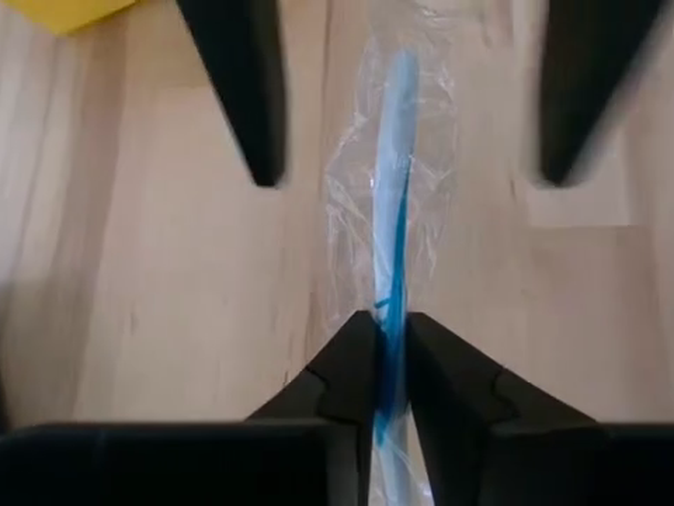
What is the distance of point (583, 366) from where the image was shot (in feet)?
0.562

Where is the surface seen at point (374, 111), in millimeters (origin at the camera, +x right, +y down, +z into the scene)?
(18, -68, 218)

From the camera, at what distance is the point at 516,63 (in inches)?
8.26

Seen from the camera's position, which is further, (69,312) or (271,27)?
(69,312)

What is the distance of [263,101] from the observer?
69 millimetres

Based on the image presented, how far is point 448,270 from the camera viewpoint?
19.2 centimetres

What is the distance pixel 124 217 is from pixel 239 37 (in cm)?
19.3

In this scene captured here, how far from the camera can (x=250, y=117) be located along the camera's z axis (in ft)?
0.232

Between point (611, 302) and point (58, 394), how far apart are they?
0.247 m

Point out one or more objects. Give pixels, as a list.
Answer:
- wrapped blue toothbrush (392, 211)

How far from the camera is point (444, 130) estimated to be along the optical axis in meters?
0.209

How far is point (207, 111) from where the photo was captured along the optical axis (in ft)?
0.786

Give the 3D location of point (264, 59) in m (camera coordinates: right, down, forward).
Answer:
(-0.011, -0.028, 0.067)

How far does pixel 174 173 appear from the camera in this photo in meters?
0.234

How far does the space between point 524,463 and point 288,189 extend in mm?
184

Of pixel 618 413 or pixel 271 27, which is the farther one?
pixel 618 413

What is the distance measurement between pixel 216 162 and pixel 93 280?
3.33 inches

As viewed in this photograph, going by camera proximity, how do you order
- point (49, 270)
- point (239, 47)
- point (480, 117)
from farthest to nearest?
1. point (49, 270)
2. point (480, 117)
3. point (239, 47)
